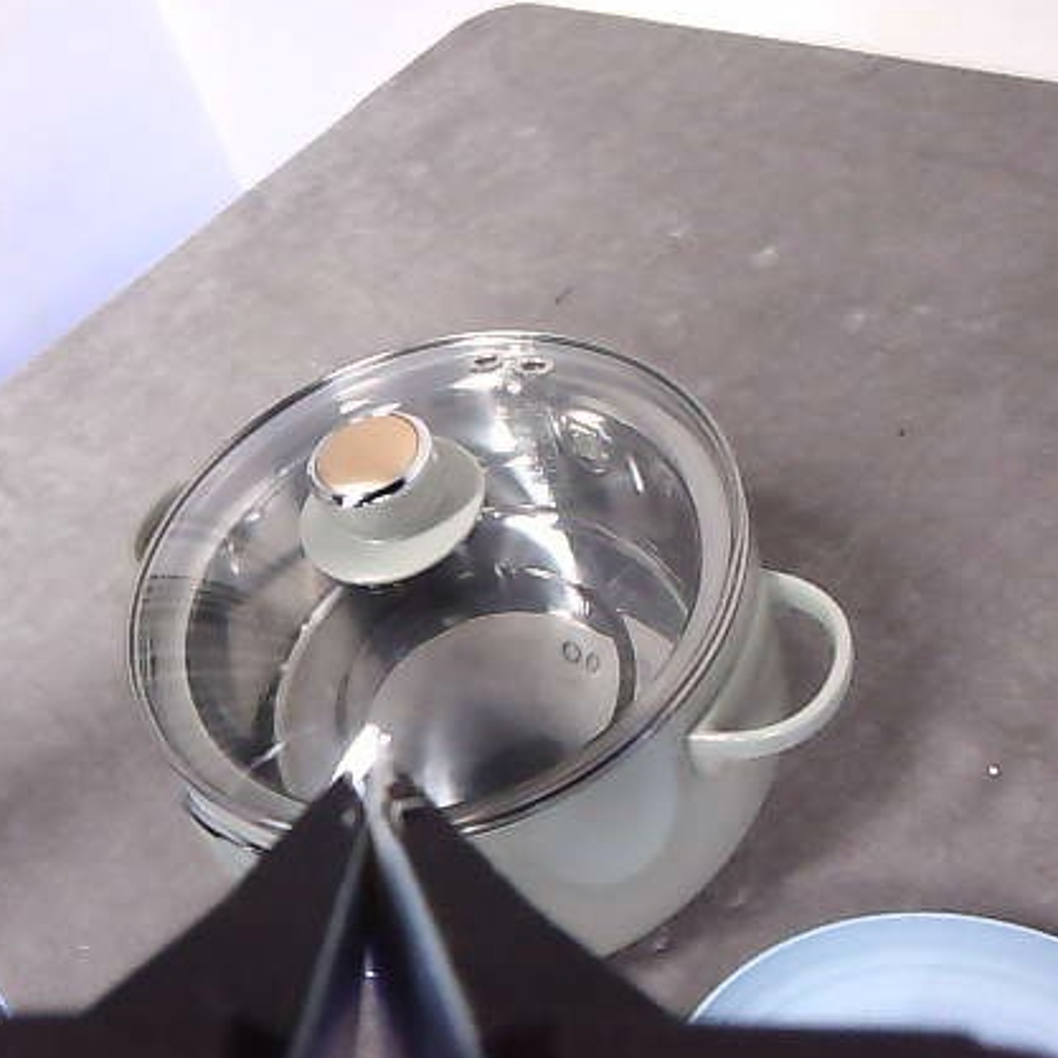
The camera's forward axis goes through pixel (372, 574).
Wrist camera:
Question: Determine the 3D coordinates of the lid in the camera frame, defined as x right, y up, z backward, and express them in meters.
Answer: (0.056, -0.008, -0.543)

